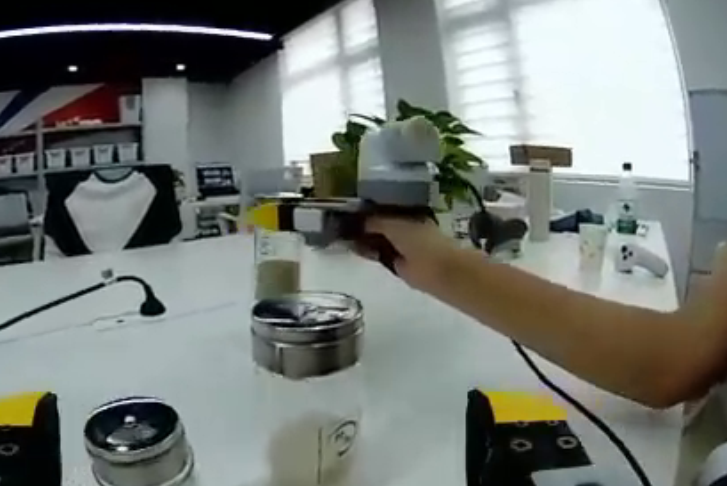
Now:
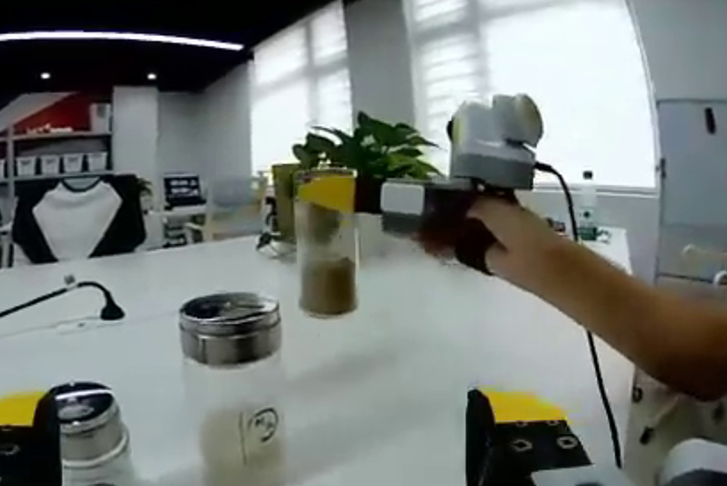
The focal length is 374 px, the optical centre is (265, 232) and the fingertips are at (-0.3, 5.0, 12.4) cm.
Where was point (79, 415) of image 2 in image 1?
[138, 438]
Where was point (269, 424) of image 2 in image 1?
[347, 438]
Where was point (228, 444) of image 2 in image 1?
[303, 460]
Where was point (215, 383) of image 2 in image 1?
[292, 395]
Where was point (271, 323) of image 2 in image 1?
[356, 330]
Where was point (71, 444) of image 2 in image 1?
[131, 472]
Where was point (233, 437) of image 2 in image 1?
[310, 453]
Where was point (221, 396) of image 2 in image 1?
[298, 409]
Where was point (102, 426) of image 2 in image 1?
[167, 451]
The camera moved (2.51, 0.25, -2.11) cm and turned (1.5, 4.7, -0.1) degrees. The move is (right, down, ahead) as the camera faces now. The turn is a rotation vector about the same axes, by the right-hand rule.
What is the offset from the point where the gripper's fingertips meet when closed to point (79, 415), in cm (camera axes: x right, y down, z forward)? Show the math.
Same point in image 1: (138, 438)
Lens distortion: too large to triangulate
Estimated depth ≈ 14.1 cm
Right of the camera ≈ -8.6 cm
Down from the camera ≈ 8.4 cm
Offset = (right, down, depth) - fingertips = (-8.6, 8.4, 14.1) - (-0.3, 5.0, 12.4) = (-8.3, 3.4, 1.7) cm
Between the fingers? no
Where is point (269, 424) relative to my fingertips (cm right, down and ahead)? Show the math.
Same point in image 1: (347, 438)
Lens distortion: too large to triangulate
Estimated depth ≈ 18.6 cm
Right of the camera ≈ 0.2 cm
Down from the camera ≈ 10.5 cm
Offset = (right, down, depth) - fingertips = (0.2, 10.5, 18.6) - (-0.3, 5.0, 12.4) = (0.5, 5.5, 6.2) cm
Between the fingers? no
